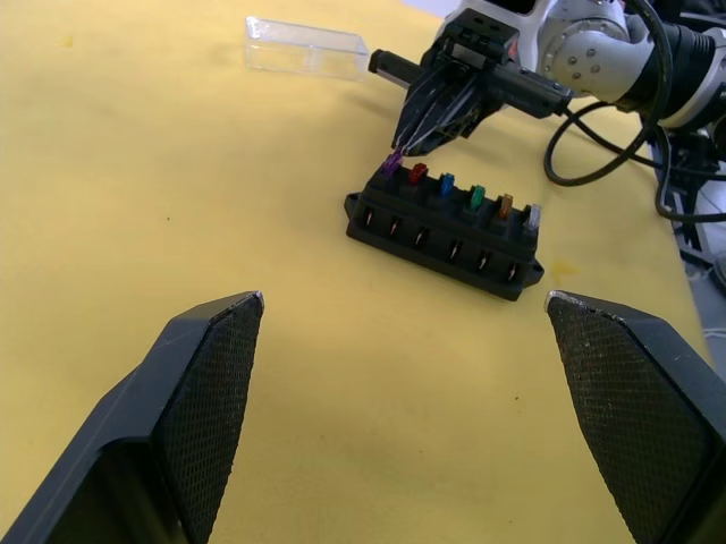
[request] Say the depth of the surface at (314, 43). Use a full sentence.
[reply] Along the camera's viewing axis, the surface at (314, 43) is 0.35 meters out.
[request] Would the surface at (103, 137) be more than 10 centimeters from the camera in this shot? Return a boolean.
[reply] true
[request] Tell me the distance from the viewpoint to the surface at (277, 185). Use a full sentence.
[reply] The surface at (277, 185) lies at roughly 0.26 meters from the camera.
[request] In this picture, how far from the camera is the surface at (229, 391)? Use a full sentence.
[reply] The z-distance from the camera to the surface at (229, 391) is 0.08 meters.
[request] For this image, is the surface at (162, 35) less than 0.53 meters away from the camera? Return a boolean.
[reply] true
